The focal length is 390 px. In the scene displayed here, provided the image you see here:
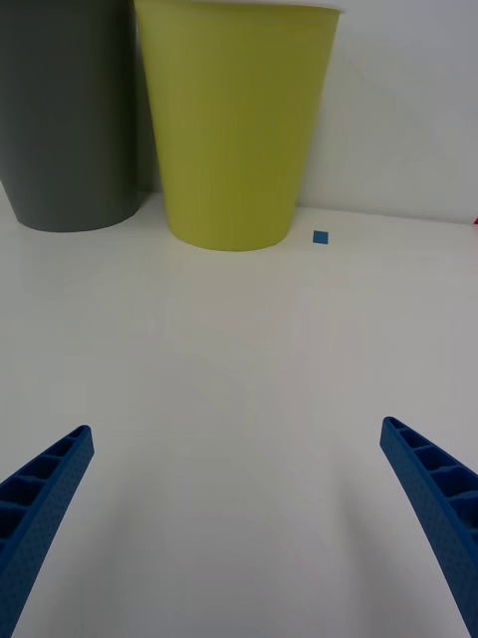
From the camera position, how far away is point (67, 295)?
0.36 meters

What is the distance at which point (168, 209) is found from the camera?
1.515ft

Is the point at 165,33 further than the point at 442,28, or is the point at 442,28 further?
the point at 442,28

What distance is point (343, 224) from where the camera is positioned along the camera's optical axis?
52.8 centimetres

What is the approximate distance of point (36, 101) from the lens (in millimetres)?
375

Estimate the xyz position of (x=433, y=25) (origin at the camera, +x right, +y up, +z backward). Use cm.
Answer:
(22.1, 32.9, -43.0)

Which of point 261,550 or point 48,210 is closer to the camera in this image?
point 261,550

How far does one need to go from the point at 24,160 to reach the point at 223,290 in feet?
0.85

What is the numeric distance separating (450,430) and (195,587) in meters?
0.18

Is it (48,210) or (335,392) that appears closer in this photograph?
(335,392)

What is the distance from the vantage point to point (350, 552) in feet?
0.62

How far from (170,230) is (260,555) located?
1.258 ft

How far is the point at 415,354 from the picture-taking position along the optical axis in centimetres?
31.6

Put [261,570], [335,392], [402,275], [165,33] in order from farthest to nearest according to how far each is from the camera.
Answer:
[402,275]
[165,33]
[335,392]
[261,570]

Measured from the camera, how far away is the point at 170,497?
20.9cm

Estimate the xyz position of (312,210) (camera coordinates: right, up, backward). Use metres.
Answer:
(0.111, 0.160, -0.565)

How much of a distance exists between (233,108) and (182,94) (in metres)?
0.05

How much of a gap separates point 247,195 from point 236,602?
0.35 metres

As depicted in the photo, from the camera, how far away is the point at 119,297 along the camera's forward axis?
36.0cm

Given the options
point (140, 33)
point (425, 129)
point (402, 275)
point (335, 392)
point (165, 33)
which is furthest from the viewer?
point (425, 129)

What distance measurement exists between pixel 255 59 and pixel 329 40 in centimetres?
8.1

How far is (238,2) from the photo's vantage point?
29.3 centimetres

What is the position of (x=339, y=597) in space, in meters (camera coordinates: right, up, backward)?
(0.047, -0.124, -0.174)
